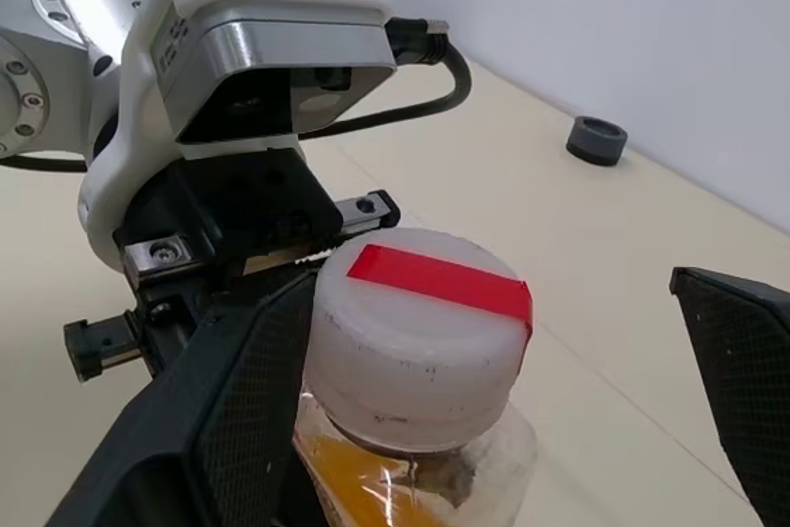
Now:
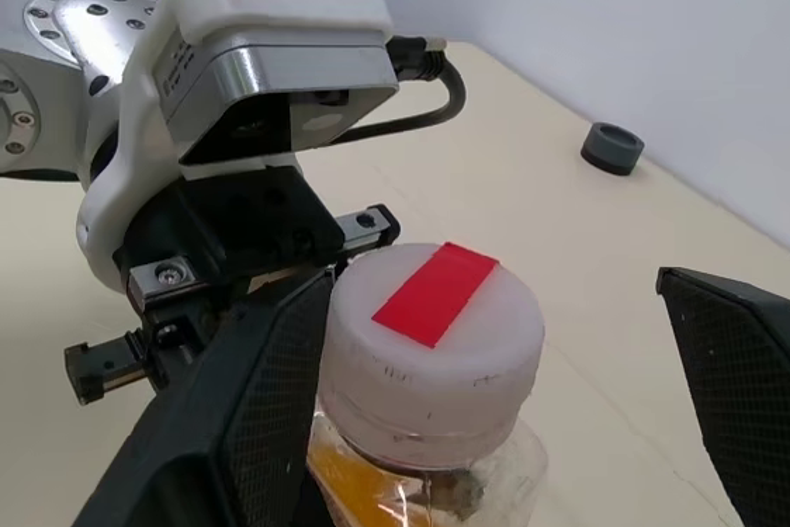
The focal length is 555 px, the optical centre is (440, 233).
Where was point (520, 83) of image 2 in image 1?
[503, 85]
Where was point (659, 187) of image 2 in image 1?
[647, 176]
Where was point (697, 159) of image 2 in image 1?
[681, 146]
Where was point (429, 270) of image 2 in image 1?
moved
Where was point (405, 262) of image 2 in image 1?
moved
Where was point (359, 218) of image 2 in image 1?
moved
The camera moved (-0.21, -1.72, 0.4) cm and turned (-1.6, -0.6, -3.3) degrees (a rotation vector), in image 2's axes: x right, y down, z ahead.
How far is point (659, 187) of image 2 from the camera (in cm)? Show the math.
Same point in image 1: (647, 176)
Lens distortion: small
Without the rotation = (647, 176) rotated by (1.6, 0.6, 3.3) degrees = (658, 172)
Parallax in y = 172 - 187 = -15 px
Pixels from centre = 172 - 233 = -61 px
Depth = (focal length · move down - pixels from centre · move ahead) / parallax = (555 · (-1.72) - (-61) · 0.4) / (-15) = (-954.6 - (-24.4)) / (-15) = -930.2 / (-15) = 62.0 cm
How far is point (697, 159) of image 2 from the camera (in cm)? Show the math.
Same point in image 1: (681, 146)
Lens distortion: small
Without the rotation = (681, 146) rotated by (1.6, 0.6, 3.3) degrees = (694, 144)
Parallax in y = 144 - 159 = -15 px
Pixels from centre = 144 - 233 = -89 px
Depth = (focal length · move down - pixels from centre · move ahead) / parallax = (555 · (-1.72) - (-89) · 0.4) / (-15) = (-954.6 - (-35.6)) / (-15) = -919 / (-15) = 61.3 cm
